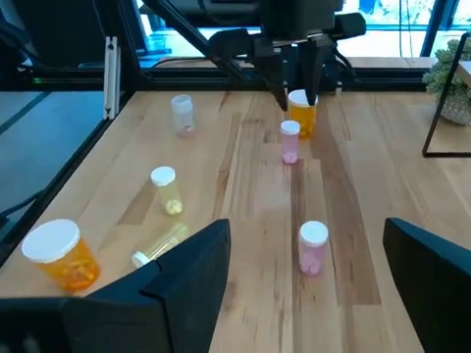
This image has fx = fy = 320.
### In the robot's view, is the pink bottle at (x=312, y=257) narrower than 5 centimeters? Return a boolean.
True

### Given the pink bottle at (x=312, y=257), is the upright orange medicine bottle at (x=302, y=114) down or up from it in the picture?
Up.

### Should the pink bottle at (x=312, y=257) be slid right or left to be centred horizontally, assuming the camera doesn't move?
Left.

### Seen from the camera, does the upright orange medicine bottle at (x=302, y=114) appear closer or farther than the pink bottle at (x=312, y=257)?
Farther.

